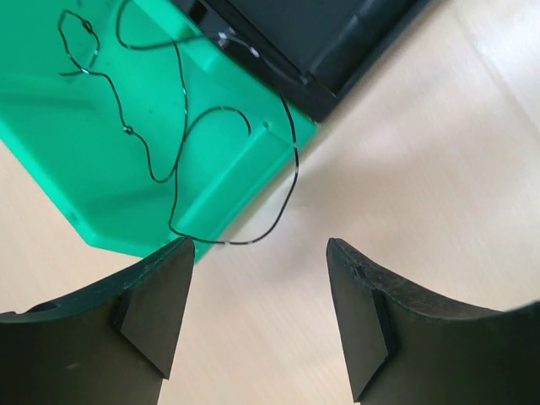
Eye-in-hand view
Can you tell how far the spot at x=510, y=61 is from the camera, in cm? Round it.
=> 16 cm
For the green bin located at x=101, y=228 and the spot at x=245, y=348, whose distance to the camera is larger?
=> The spot at x=245, y=348
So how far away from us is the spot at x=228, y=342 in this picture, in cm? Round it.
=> 26 cm
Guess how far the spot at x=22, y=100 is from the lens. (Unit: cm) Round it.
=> 21 cm
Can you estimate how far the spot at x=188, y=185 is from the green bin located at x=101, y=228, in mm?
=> 72 mm
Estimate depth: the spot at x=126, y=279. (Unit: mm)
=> 93 mm
